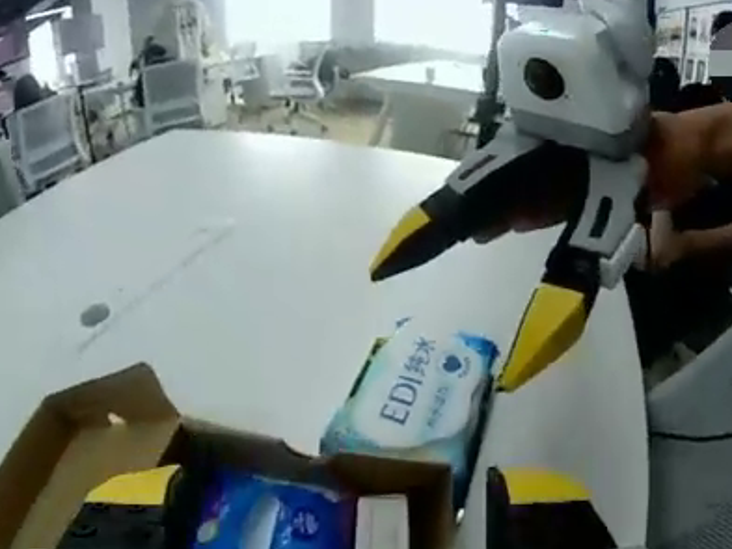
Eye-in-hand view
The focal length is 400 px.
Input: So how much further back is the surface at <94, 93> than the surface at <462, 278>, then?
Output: 90.2 in
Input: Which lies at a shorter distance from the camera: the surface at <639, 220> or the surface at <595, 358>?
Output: the surface at <639, 220>
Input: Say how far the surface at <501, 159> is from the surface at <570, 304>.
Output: 4.0 in
